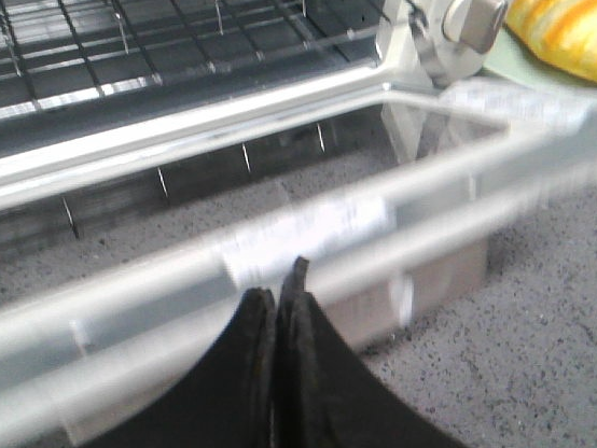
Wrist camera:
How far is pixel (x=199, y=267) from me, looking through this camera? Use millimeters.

Looking through the camera, pixel (x=199, y=267) is about 193 mm away.

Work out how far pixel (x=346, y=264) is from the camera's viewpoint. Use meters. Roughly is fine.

Seen from the camera, pixel (x=346, y=264) lies at a depth of 0.20 m.

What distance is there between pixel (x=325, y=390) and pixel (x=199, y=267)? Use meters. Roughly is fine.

The Euclidean distance from pixel (x=325, y=390) to pixel (x=199, y=267) measures 0.12 m.

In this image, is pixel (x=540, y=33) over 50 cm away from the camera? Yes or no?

No.

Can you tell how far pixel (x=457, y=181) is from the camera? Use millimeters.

Pixel (x=457, y=181) sits 221 mm from the camera.

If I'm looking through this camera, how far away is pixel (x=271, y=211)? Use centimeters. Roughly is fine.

The range from the camera to pixel (x=271, y=211) is 29 cm.

